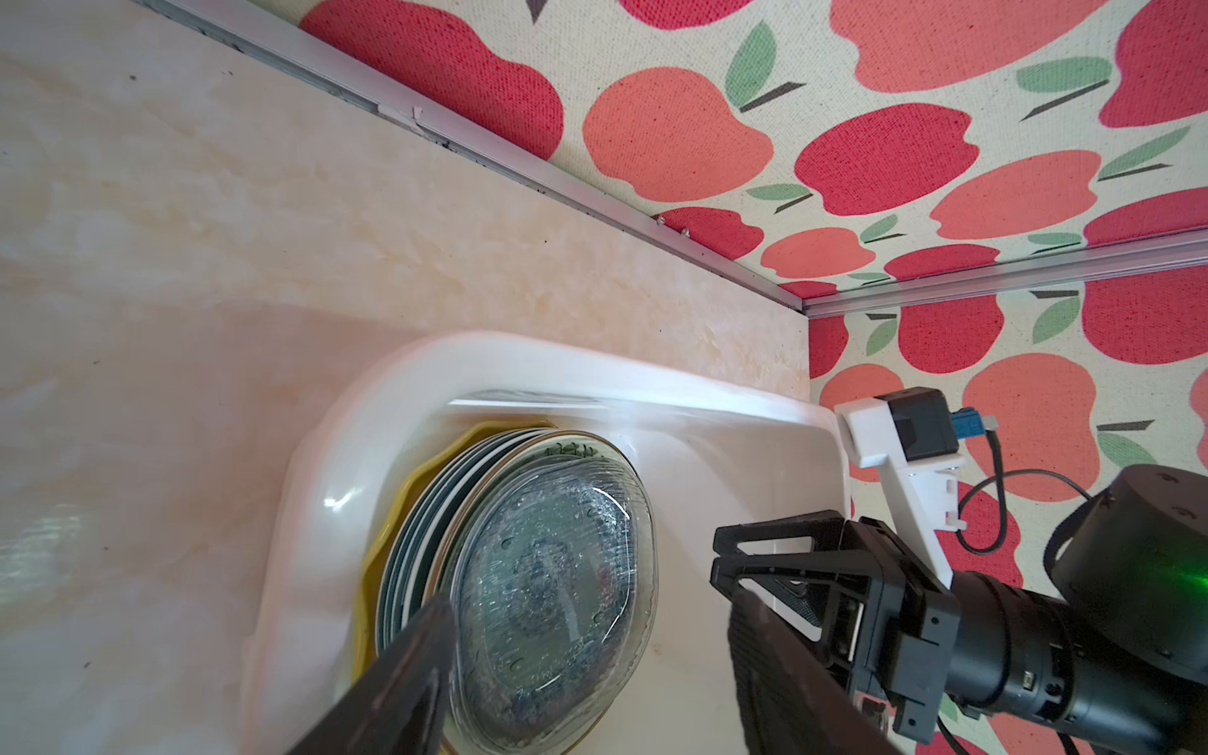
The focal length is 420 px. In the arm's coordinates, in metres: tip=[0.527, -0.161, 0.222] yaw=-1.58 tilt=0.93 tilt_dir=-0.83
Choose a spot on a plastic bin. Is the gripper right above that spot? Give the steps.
Plastic bin: pixel (736, 454)
Where the gripper would land: (346, 497)
Offset right in the picture ≈ 0.250 m
Offset up in the picture ≈ 0.013 m
Picture right, in the arm's axes = (cos(yaw), sin(yaw)) = (cos(-1.58), sin(-1.58)) = (-0.009, -1.000)
Picture up, in the arm's axes = (-sin(yaw), cos(yaw)) = (1.000, -0.009)
Move = offset right · picture right + offset up · picture up = 0.250 · (-0.009, -1.000) + 0.013 · (1.000, -0.009) = (0.011, -0.250) m
Target = tip + move = (0.527, -0.161) + (0.011, -0.250) = (0.538, -0.411) m
Distance to move = √(0.011² + (-0.250)²) = 0.250 m
Lined up (within 0.02 m)? 0.250 ≥ 0.02, so no
